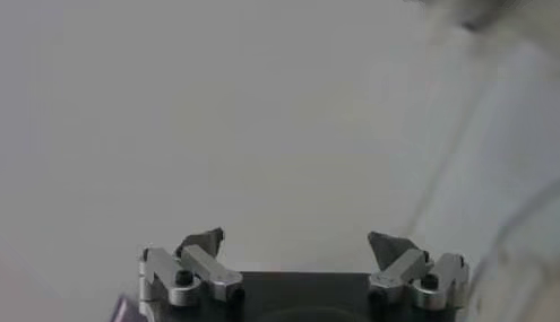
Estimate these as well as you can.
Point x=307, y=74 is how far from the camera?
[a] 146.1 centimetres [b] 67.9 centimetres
b
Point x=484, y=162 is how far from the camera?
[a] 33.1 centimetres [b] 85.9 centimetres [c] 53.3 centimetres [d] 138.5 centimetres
c
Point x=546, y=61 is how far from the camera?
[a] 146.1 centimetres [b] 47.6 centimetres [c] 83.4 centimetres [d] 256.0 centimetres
b
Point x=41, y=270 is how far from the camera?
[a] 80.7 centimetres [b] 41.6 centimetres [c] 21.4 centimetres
a
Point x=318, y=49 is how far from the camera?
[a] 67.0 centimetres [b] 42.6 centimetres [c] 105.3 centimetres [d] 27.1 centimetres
a
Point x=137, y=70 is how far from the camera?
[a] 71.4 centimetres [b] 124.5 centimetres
a
